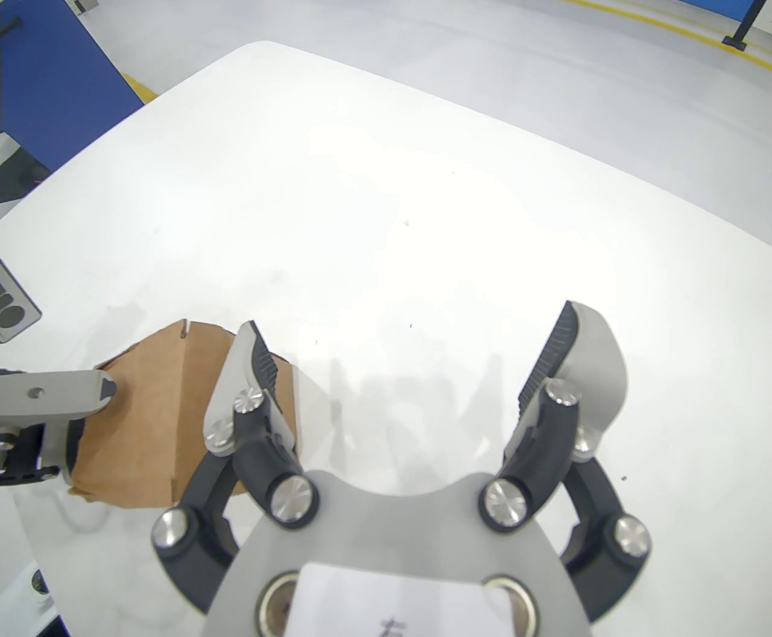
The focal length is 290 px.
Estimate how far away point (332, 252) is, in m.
0.274
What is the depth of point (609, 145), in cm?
125.2
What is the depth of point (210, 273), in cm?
27.5
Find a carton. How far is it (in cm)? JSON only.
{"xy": [157, 409], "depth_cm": 13.0}
